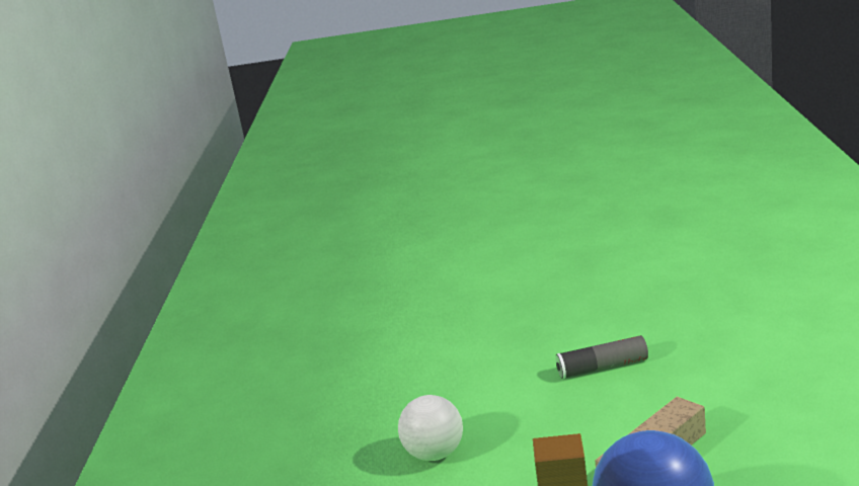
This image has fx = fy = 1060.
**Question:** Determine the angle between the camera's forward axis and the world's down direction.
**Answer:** About 67 degrees

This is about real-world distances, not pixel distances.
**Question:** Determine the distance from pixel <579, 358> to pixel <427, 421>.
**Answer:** About 14.1 cm

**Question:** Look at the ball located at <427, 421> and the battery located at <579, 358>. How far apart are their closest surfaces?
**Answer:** About 9.6 cm

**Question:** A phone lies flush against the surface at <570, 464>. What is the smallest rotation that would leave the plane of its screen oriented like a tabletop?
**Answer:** About 89 degrees

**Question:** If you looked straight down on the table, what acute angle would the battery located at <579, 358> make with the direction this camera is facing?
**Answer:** About 83 degrees

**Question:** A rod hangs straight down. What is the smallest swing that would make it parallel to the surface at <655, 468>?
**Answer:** About 57 degrees

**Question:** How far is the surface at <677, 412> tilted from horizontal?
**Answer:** About 0 degrees

